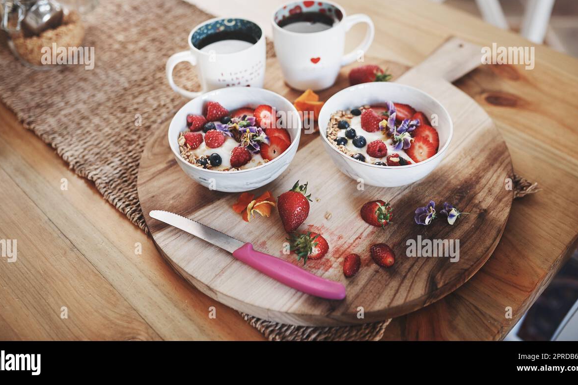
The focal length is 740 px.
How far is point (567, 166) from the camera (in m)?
0.816
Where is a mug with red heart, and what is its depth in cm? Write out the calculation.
Location: (315, 41)
Endpoints: (280, 67), (365, 15)
Size in the image = sqrt((365 - 280)**2 + (67 - 15)**2) = 100 px
True size ~ 11.6 cm
Depth = focal length * true size / size in the image = 740 * 11.6 / 100 = 85.8 cm
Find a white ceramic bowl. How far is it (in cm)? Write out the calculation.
Location: (232, 104)
Endpoints: (172, 149), (300, 128)
Size in the image = sqrt((300 - 172)**2 + (149 - 128)**2) = 130 px
True size ~ 13.3 cm
Depth = focal length * true size / size in the image = 740 * 13.3 / 130 = 75.7 cm
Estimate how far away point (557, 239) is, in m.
0.736
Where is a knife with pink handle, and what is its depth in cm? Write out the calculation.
Location: (257, 258)
Endpoints: (152, 210), (344, 297)
Size in the image = sqrt((344 - 152)**2 + (297 - 210)**2) = 211 px
True size ~ 19.2 cm
Depth = focal length * true size / size in the image = 740 * 19.2 / 211 = 67.3 cm
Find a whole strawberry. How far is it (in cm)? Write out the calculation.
Location: (294, 207)
Endpoints: (287, 231), (298, 181)
Size in the image = sqrt((298 - 287)**2 + (231 - 181)**2) = 51 px
True size ~ 5.0 cm
Depth = focal length * true size / size in the image = 740 * 5.0 / 51 = 72.5 cm
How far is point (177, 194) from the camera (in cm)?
75.9
